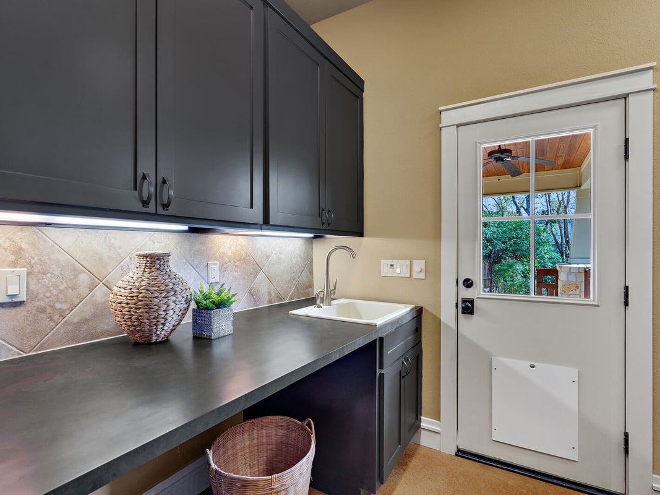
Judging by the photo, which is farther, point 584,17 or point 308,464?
point 584,17

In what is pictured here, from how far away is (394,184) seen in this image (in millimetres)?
2262

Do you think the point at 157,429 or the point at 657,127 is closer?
the point at 157,429

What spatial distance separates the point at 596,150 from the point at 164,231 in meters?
2.11

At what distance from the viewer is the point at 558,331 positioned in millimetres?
1781

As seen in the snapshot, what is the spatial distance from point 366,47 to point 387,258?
4.74 ft

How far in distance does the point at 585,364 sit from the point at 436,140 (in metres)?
1.44

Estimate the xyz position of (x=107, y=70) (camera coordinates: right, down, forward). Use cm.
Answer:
(-63, -50, 99)

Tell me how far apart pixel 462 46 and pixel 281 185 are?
1431 millimetres

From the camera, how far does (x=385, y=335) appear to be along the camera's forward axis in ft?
5.35

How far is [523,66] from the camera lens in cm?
189

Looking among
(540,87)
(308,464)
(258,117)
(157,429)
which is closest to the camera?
(157,429)

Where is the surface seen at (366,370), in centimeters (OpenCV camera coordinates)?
(16, 55, 155)

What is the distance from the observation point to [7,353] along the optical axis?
3.60 feet

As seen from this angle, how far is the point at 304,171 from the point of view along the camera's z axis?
1763mm

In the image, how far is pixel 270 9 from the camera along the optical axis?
155 cm

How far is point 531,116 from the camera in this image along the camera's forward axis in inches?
72.7

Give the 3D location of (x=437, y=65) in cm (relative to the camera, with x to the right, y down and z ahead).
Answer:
(66, -111, 212)

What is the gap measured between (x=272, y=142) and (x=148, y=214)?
665 millimetres

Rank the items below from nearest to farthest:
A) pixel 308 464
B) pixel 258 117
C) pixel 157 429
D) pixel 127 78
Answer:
1. pixel 157 429
2. pixel 127 78
3. pixel 308 464
4. pixel 258 117

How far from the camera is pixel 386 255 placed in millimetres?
2292

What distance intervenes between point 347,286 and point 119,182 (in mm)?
1657
